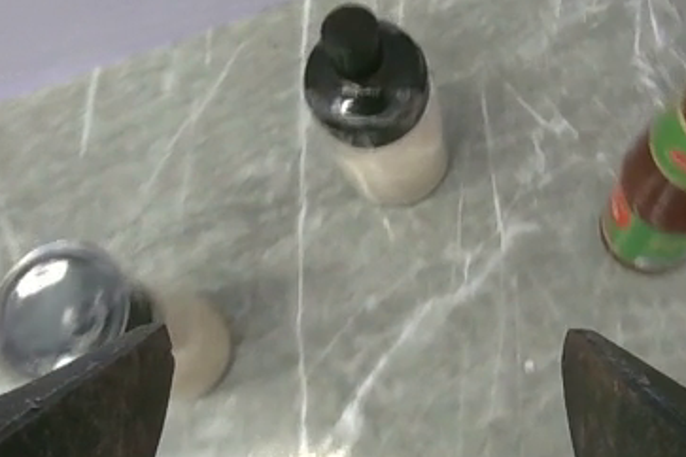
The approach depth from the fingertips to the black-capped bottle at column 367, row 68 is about 187 millimeters.
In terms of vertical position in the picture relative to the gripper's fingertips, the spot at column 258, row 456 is further down.
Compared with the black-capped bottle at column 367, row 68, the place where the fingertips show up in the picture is lower.
